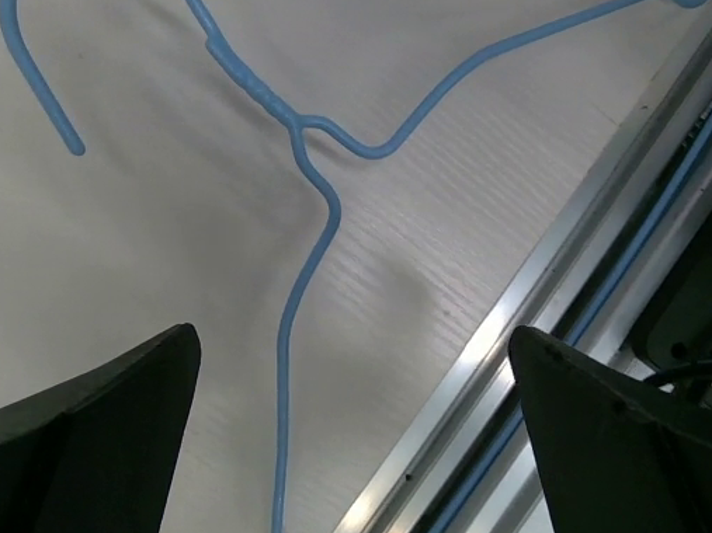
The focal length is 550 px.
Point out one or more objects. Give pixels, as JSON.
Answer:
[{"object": "blue hanger", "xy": [297, 135]}]

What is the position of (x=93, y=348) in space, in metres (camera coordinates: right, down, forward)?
(-0.092, 0.029, 0.193)

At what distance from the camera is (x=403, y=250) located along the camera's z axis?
0.665 feet

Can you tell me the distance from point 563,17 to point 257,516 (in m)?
0.220

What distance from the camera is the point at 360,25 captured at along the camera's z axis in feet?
0.647

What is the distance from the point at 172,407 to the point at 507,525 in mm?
150

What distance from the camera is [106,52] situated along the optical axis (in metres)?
0.189

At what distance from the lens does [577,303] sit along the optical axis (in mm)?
217

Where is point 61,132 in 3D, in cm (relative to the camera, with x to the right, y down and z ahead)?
(-10.1, -4.6, 18.8)

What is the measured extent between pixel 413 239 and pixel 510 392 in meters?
0.074

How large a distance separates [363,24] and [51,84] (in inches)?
4.32

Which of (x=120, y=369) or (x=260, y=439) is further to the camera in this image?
(x=260, y=439)

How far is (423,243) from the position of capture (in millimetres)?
203

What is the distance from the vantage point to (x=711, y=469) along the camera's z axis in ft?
0.220

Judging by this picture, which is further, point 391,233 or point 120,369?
point 391,233

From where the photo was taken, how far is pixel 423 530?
0.214 metres

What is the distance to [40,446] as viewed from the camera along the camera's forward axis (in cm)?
7.8

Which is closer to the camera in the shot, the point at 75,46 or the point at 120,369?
the point at 120,369
